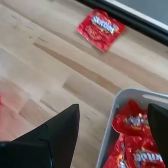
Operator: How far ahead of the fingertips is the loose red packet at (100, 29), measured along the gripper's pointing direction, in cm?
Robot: 24.2 centimetres
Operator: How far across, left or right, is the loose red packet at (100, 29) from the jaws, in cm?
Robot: 1.2 centimetres left
